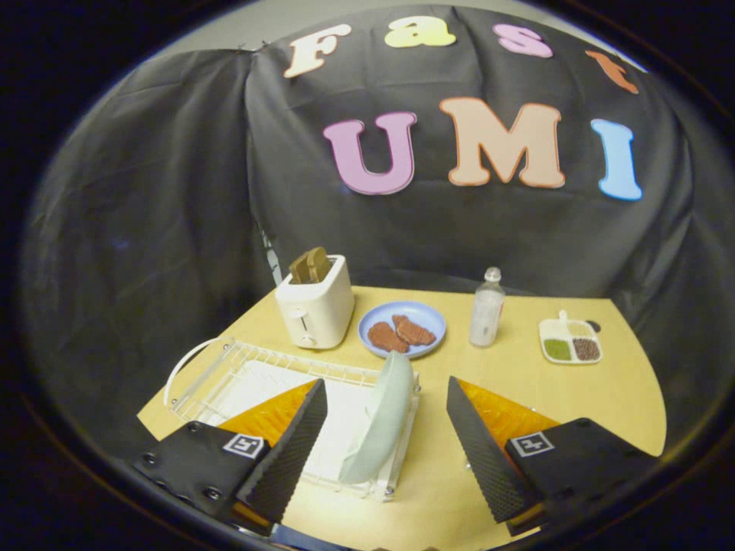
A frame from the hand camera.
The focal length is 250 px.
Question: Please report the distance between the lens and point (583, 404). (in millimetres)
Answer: Roughly 267 millimetres.

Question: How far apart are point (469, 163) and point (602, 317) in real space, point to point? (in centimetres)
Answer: Roughly 64.3 centimetres.

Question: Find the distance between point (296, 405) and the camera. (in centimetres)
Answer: Roughly 10.6 centimetres.

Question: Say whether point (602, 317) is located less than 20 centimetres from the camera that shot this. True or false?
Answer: False.

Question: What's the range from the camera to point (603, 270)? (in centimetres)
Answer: Roughly 52.9 centimetres.

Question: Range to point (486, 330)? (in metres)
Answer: Roughly 0.453 metres.

